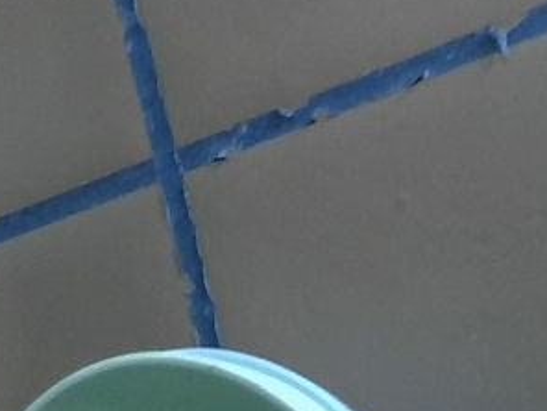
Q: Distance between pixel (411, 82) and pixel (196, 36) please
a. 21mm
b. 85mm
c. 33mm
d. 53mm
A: b
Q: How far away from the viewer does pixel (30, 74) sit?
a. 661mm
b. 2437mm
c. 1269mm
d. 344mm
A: d
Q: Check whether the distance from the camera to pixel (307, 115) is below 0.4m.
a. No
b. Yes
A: b
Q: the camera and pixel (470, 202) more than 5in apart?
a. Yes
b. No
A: a
